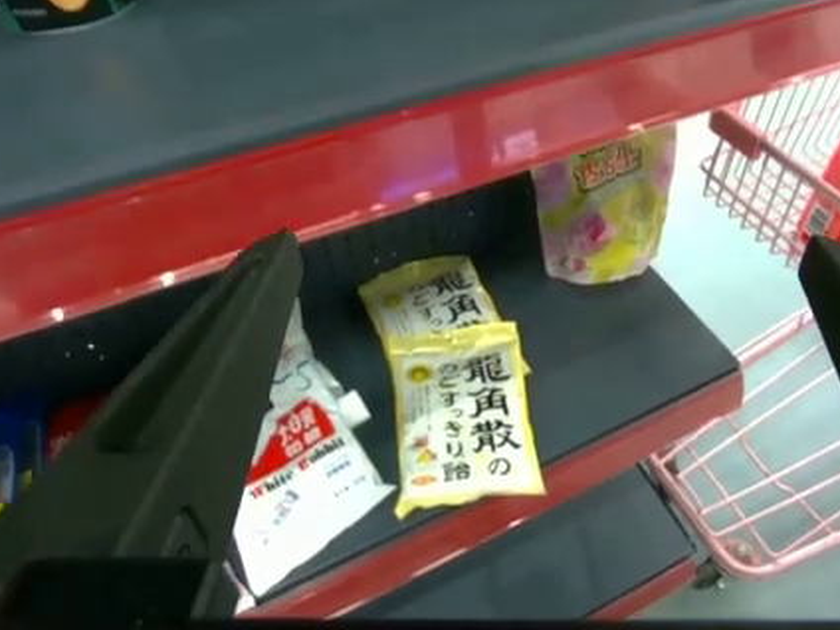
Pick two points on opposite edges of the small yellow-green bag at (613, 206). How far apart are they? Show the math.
Actual span ≈ 15.3 cm
Opposite edges: (537, 219), (668, 198)
Apparent span = √((668 - 537)² + (219 - 198)²) = 133 px
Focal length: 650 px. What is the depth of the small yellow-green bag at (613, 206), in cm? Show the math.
Depth = focal length × actual span / apparent span = 650 × 15.3 / 133 = 74.8 cm
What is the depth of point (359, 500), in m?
0.570
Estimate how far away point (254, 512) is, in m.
0.548
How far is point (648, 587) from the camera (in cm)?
92.6
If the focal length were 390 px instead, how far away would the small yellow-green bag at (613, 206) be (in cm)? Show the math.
Depth = focal length × actual span / apparent span = 390 × 15.3 / 133 = 44.9 cm
